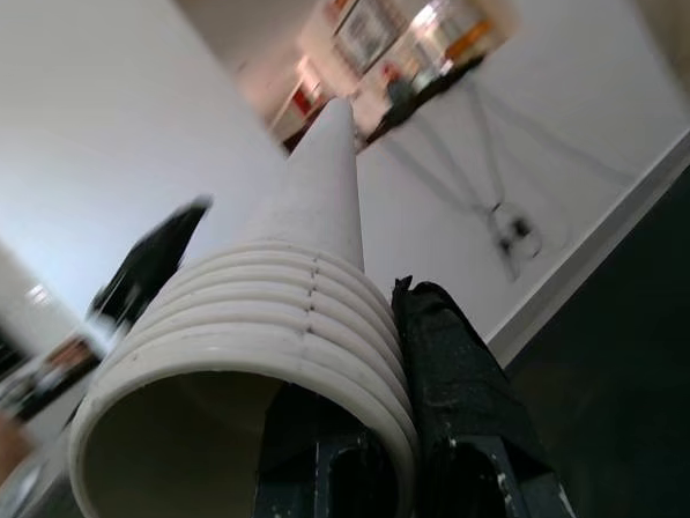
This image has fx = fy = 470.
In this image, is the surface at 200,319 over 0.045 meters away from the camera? yes
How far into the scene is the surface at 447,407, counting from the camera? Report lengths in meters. about 0.061 meters
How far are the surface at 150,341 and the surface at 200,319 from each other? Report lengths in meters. about 0.007 meters
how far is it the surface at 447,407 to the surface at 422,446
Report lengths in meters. about 0.006 meters
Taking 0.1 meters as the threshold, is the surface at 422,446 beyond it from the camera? no
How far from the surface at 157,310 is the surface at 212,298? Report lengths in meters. about 0.009 meters
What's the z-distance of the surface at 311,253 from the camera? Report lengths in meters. about 0.073 meters
